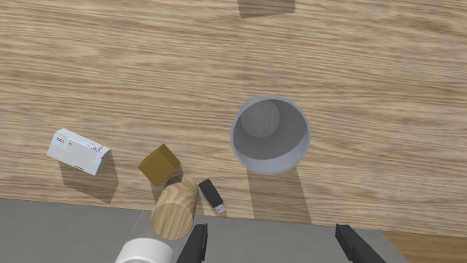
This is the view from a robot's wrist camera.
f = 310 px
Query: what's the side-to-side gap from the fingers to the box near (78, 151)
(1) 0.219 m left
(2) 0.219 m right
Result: (1) 0.219 m left
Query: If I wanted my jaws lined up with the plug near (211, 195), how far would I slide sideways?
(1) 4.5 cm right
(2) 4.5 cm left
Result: (2) 4.5 cm left
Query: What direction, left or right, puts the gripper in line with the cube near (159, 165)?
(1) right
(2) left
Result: (2) left
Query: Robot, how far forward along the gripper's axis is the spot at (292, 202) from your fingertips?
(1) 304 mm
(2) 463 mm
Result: (1) 304 mm
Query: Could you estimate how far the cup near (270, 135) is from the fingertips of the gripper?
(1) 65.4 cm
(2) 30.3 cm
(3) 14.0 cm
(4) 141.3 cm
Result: (2) 30.3 cm
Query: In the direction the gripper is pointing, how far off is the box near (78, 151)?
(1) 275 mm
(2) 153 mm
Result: (1) 275 mm
